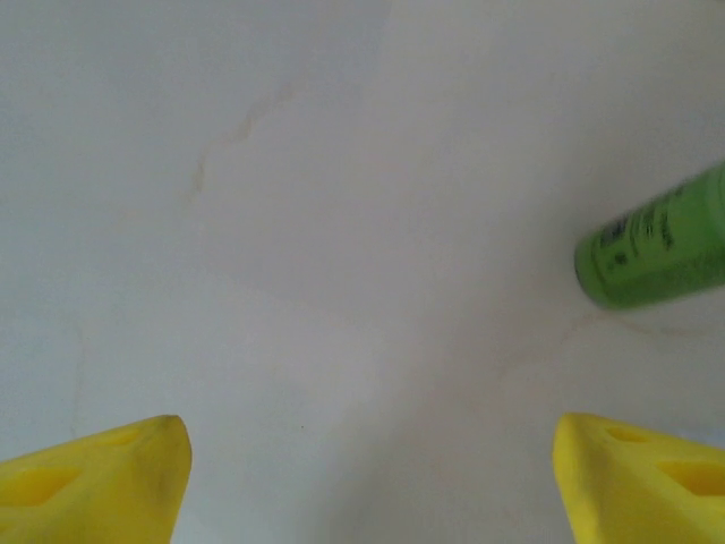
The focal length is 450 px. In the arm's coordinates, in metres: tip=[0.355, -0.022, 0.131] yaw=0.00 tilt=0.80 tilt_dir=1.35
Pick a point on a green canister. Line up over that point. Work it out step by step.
Green canister: at (660, 252)
Where the gripper would land: (315, 431)
Gap right in the picture ~ 0.143 m
Gap up in the picture ~ 0.072 m
Picture right, in the arm's axes = (cos(yaw), sin(yaw)) = (cos(0.00), sin(0.00)) = (1.000, 0.000)
Picture up, in the arm's axes = (-sin(yaw), cos(yaw)) = (0.000, 1.000)
Move = gap right * picture right + gap up * picture up = 0.143 * (1.000, 0.000) + 0.072 * (0.000, 1.000) = (0.143, 0.072) m
Target = tip + move = (0.355, -0.022) + (0.143, 0.072) = (0.498, 0.050) m
Length of the move = sqrt(0.143**2 + 0.072**2) = 0.160 m
Lined up already (within 0.02 m)? 0.160 >= 0.02, so no
